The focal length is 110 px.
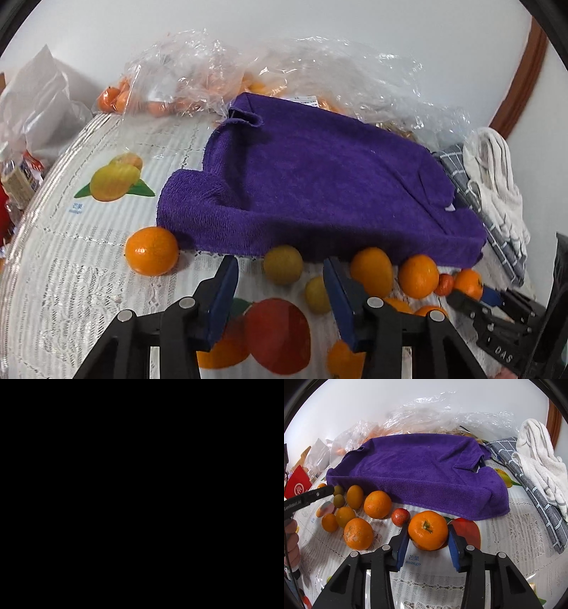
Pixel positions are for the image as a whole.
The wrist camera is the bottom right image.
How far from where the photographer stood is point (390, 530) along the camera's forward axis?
131 millimetres

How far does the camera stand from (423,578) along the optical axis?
93 mm

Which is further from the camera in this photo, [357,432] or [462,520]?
[357,432]

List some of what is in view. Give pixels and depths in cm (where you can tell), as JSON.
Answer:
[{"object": "tangerine", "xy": [428, 530], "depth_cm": 9.6}, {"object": "red box", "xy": [299, 485]}, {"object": "small red fruit", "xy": [400, 514], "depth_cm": 12.5}, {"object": "white cloth", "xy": [538, 458]}, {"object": "fruit-print tablecloth", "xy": [506, 538], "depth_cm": 11.1}, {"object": "grey checked cloth", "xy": [532, 492]}]

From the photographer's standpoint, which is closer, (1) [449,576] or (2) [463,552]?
(2) [463,552]

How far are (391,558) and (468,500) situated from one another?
0.339 ft

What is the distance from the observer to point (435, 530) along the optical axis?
9.6 cm

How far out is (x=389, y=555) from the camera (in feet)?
0.231

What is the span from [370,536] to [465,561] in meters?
0.103

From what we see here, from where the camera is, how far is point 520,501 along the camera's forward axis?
0.146 meters

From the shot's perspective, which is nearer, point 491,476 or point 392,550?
point 392,550

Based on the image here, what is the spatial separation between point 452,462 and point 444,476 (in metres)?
0.051

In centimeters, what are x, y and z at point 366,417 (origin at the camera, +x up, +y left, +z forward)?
(35.7, 26.9, 31.8)

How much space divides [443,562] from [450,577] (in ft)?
0.064

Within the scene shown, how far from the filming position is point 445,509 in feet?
0.464

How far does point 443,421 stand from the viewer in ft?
0.853

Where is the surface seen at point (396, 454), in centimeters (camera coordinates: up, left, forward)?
(11.5, 8.0, 25.4)

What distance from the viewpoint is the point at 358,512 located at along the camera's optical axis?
0.152 meters
